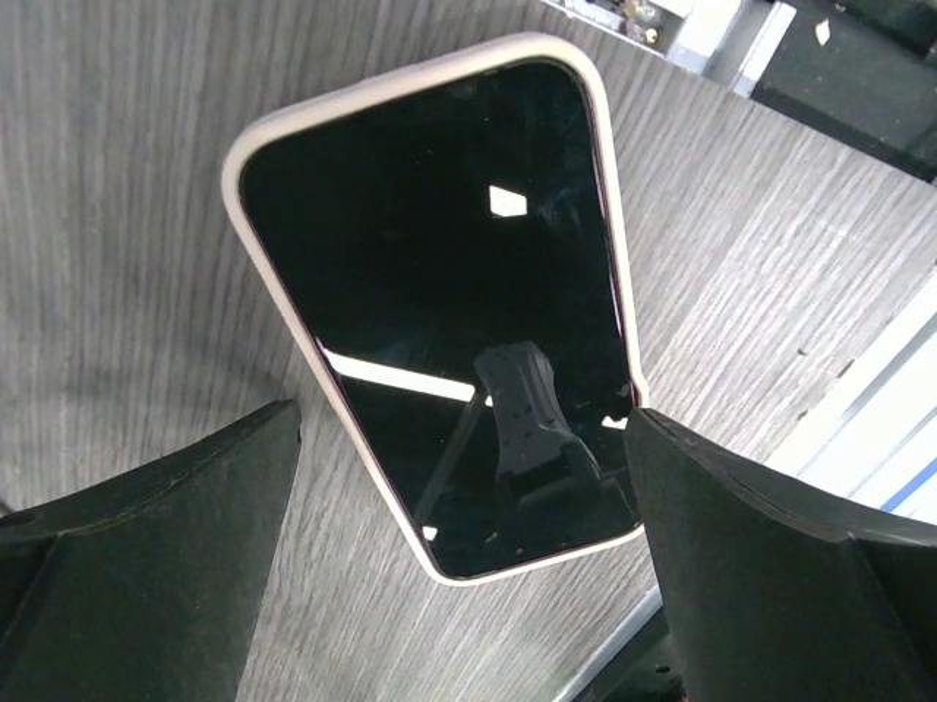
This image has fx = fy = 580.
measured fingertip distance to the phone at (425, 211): 5.7 cm.
